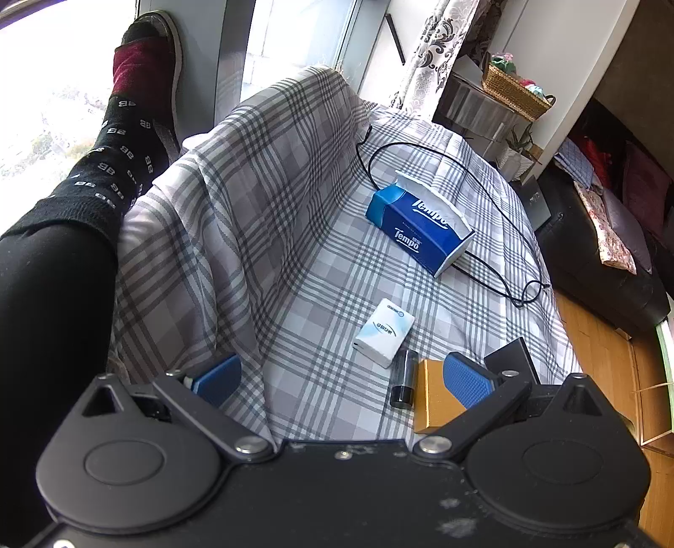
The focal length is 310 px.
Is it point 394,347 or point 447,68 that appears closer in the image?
point 394,347

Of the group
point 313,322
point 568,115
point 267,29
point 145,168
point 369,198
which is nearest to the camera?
point 145,168

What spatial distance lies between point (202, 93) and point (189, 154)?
12.6cm

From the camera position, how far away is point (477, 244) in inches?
22.79

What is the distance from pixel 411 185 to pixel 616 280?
1230mm

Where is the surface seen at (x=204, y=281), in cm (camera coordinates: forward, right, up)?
(23.6, -11.3, -0.3)

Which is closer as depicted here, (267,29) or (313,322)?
(313,322)

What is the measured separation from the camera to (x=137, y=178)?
25.0cm

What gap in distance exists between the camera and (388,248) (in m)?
0.508

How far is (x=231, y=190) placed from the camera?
273 millimetres

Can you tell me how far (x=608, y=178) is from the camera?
118.4 cm

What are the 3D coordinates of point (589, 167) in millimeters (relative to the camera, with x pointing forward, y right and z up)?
(1162, 1234, 553)

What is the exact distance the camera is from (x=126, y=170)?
234mm

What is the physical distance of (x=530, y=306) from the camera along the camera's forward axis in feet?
1.718

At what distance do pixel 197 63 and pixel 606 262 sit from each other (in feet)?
4.645

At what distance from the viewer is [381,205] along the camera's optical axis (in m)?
0.499

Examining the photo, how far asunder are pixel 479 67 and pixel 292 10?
89.2 cm

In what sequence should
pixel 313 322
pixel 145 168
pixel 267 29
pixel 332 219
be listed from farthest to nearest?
pixel 267 29 → pixel 332 219 → pixel 313 322 → pixel 145 168

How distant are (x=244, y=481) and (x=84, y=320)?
0.143 metres

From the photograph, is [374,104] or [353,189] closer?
[353,189]

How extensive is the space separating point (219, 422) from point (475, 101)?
109.0 cm

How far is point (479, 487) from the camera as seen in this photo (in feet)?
0.148

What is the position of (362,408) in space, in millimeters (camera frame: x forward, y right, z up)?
(340, 20, -150)
